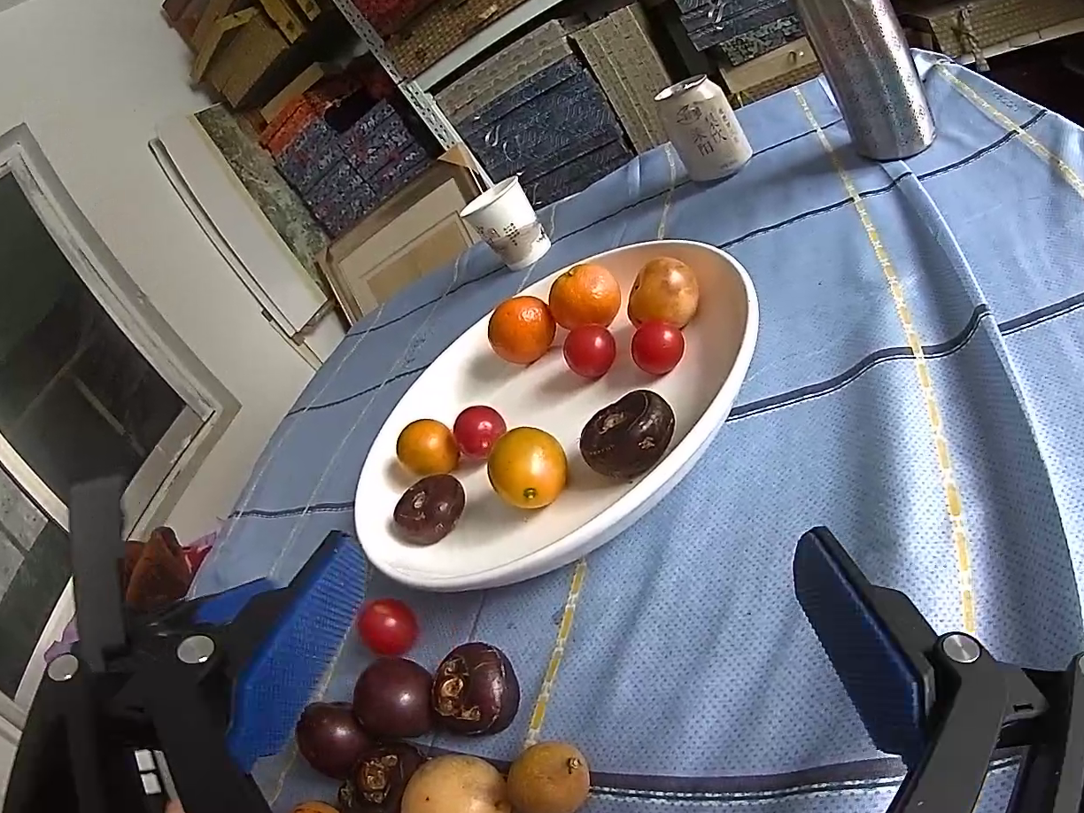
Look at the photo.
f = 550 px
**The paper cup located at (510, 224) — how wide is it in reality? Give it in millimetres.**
about 61 millimetres

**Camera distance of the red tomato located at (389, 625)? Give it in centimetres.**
about 22.4 centimetres

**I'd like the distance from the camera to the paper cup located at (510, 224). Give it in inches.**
about 21.2 inches

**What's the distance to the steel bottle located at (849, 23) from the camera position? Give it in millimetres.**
about 275 millimetres

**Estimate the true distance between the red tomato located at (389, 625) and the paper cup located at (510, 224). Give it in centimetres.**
about 41.6 centimetres

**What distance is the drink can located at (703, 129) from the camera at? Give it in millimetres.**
about 426 millimetres

